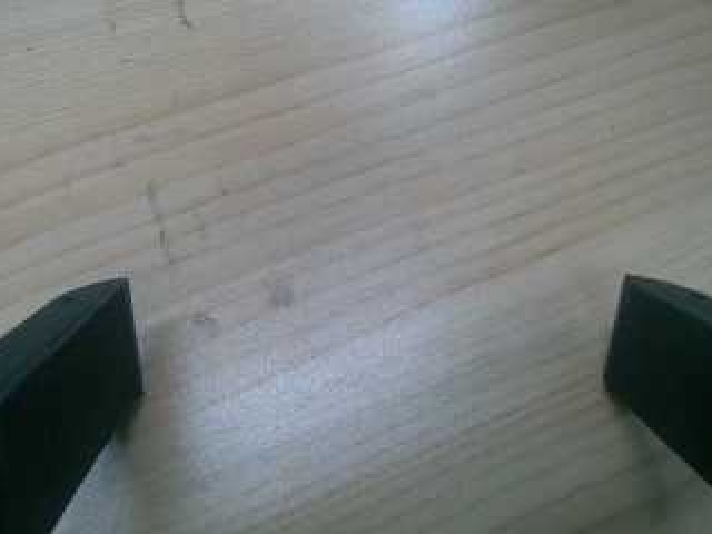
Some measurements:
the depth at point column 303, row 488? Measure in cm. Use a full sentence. Point column 303, row 488 lies at roughly 9.4 centimeters from the camera.
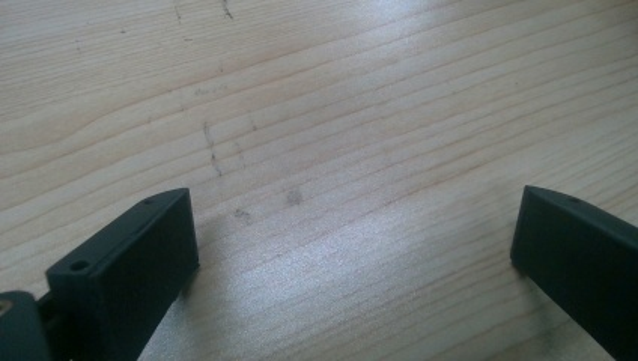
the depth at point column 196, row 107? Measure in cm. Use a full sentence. Point column 196, row 107 lies at roughly 12.9 centimeters from the camera.
